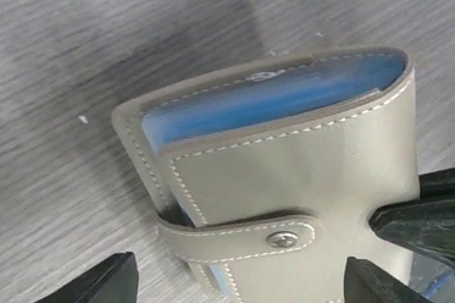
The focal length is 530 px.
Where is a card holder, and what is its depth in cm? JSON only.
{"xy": [271, 146], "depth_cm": 14.0}
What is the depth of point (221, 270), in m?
0.180
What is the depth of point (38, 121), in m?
0.153
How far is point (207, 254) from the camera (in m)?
0.172
